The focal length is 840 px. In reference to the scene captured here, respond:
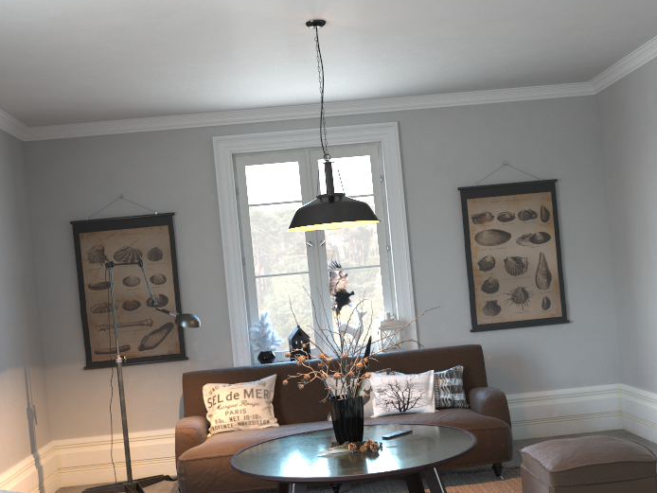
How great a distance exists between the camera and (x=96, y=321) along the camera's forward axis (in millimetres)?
6387

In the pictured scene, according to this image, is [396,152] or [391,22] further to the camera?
[396,152]

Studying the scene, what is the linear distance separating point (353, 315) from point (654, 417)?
2.33 metres

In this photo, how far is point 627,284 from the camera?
635 centimetres

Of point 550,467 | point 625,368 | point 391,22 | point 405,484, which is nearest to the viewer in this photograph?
point 550,467

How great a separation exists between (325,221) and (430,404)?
1.93 meters

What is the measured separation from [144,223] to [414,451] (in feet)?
10.4

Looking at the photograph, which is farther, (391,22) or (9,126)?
(9,126)

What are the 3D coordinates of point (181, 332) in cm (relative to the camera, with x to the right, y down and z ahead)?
(-113, 66, 642)

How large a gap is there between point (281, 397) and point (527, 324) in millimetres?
2074

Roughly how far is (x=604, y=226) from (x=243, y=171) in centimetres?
288

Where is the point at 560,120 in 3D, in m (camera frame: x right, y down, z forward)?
(1.84, -0.99, 6.67)

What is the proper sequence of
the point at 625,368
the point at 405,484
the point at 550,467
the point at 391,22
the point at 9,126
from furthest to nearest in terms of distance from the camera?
the point at 625,368
the point at 9,126
the point at 405,484
the point at 391,22
the point at 550,467

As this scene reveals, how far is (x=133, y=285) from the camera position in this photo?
641 cm

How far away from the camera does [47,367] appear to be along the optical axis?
252 inches

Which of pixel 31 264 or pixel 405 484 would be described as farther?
pixel 31 264

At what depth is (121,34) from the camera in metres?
4.38

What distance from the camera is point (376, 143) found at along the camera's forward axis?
21.8ft

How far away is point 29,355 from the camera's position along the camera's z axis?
6.07 metres

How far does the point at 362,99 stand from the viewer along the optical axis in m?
6.51

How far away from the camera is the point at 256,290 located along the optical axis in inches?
257

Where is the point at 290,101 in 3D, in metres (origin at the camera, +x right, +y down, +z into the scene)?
(-0.29, -1.08, 6.34)

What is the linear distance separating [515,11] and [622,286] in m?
2.72
